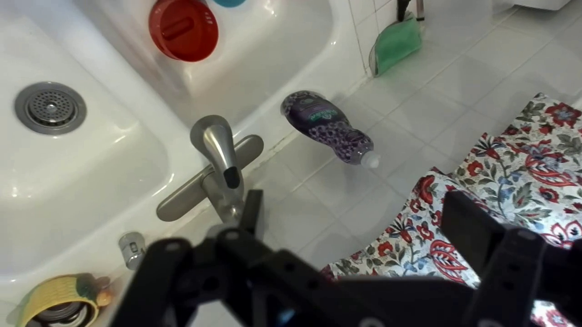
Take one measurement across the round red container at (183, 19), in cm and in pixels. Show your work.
Actual span ≈ 13.1 cm
Edge pixels: (149, 30), (218, 30)
Span in the image = 218 − 149 = 69 px
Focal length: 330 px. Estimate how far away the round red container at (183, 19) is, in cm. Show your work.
Distance from the camera = focal length × actual span ÷ span in the image = 330 × 13.1 ÷ 69 = 62.7 cm
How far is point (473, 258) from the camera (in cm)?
13.4
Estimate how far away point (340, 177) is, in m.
0.652
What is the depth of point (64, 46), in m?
0.461
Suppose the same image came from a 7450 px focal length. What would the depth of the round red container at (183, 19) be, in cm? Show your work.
Distance from the camera = focal length × actual span ÷ span in the image = 7450 × 13.1 ÷ 69 = 1414.4 cm
